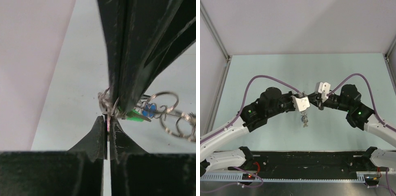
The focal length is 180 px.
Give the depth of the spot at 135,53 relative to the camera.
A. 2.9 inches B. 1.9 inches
A.
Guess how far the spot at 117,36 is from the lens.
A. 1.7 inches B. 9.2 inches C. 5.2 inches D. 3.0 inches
D.
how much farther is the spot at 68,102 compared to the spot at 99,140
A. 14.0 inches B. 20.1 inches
B.
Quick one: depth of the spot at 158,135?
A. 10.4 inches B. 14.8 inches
B.
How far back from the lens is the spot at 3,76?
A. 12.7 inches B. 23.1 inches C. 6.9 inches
B.
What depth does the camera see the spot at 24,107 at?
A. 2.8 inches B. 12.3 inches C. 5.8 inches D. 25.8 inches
D.
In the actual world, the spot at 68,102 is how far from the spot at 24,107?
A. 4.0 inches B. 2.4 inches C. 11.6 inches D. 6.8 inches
D.
